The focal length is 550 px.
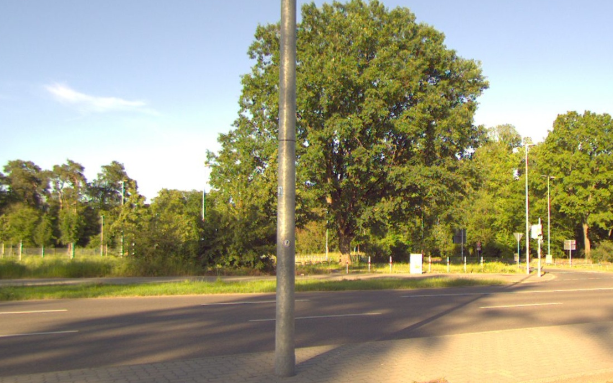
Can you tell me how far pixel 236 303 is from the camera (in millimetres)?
12698

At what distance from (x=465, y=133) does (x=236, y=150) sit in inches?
734

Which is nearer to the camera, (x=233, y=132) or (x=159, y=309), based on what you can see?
(x=159, y=309)

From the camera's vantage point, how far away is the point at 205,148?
148 feet

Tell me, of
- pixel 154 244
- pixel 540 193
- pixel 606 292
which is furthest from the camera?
pixel 540 193

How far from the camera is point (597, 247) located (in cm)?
7254

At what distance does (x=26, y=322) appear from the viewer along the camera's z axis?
9382 millimetres

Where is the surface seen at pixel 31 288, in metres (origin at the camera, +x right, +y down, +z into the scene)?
(-7.64, 2.61, 15.59)

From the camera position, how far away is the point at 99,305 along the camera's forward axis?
12000mm

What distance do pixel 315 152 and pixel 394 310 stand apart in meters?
25.8

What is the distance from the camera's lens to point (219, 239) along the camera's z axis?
2806 cm

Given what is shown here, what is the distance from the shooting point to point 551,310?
37.4 ft

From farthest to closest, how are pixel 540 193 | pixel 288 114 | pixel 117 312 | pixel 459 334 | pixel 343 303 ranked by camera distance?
pixel 540 193
pixel 343 303
pixel 117 312
pixel 459 334
pixel 288 114

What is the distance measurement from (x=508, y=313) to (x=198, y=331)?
6253mm

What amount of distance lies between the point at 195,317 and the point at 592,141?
251 feet

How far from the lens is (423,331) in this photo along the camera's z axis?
8.38 meters

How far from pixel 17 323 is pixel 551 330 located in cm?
867

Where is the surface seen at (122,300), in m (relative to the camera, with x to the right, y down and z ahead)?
(-4.48, 2.56, 13.44)

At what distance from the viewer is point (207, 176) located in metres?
43.2

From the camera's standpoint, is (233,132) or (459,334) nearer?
(459,334)

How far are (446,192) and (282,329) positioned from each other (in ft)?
111

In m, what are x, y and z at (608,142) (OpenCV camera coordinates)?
(41.32, -6.49, 72.75)
